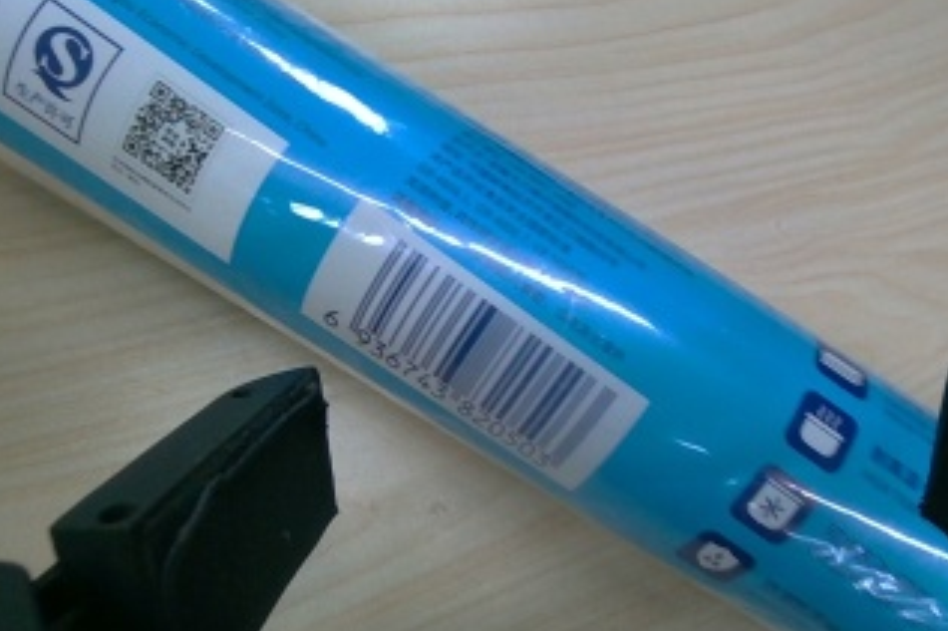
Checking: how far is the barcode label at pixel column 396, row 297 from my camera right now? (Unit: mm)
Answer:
118 millimeters
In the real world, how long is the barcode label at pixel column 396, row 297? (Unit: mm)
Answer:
63 millimeters
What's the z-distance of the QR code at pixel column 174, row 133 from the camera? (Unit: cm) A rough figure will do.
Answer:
12 centimeters
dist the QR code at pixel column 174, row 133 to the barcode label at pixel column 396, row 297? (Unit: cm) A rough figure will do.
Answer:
5 centimeters
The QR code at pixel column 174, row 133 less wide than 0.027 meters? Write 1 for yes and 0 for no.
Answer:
1
